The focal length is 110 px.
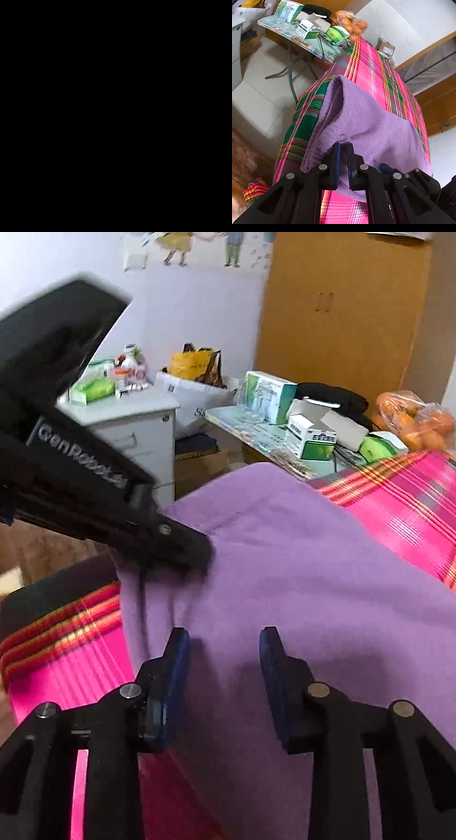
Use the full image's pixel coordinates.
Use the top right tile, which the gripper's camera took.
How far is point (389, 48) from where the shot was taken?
1091 millimetres

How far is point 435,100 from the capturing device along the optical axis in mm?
1292

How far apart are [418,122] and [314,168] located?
0.616 meters

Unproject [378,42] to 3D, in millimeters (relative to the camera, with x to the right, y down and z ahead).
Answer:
(461, -943, 1148)

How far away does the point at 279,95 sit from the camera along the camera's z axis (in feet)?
2.583

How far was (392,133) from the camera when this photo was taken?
0.682 ft

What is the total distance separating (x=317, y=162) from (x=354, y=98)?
98mm

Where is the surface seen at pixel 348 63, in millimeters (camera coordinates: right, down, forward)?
(10, -124, 248)

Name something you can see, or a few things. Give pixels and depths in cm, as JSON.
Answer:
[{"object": "soft purple fleece garment", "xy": [362, 117], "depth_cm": 15.8}]

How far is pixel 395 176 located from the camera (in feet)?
0.201

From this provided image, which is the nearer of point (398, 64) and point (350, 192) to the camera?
point (350, 192)

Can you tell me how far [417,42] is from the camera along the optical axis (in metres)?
0.951

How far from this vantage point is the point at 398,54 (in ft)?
3.960

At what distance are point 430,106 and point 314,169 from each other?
1938 millimetres

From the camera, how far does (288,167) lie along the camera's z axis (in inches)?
3.67

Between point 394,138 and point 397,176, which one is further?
point 394,138

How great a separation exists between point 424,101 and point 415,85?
1.258 feet

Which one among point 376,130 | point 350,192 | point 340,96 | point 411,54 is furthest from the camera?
point 411,54
